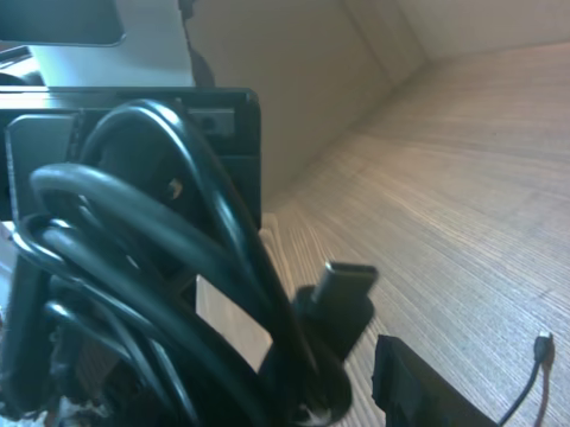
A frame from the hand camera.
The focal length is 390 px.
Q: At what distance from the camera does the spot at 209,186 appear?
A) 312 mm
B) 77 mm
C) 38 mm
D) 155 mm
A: B)
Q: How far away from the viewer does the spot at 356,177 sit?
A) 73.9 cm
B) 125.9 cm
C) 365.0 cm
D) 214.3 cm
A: A)
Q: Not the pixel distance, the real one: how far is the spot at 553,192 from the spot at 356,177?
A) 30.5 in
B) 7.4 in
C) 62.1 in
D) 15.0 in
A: D)
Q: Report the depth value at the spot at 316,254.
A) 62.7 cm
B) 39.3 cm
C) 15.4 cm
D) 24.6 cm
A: A)
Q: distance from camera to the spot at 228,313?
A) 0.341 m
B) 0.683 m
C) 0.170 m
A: B)
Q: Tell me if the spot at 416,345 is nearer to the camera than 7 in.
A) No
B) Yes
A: A)
